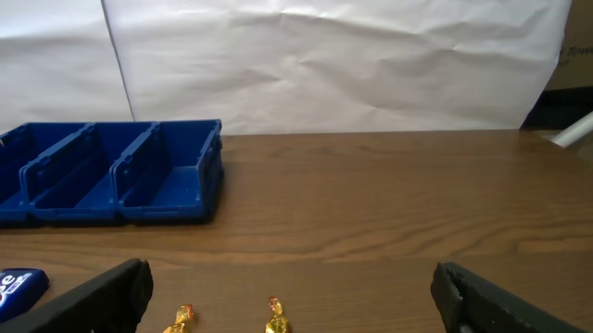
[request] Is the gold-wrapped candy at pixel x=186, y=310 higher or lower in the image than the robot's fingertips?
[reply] lower
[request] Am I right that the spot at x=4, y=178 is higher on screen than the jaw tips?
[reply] yes
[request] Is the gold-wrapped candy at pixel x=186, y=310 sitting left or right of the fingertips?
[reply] left
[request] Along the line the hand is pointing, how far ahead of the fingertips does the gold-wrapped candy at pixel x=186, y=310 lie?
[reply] 0.101 metres
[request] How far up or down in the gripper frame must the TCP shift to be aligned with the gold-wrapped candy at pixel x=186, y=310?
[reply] 0.163 metres down
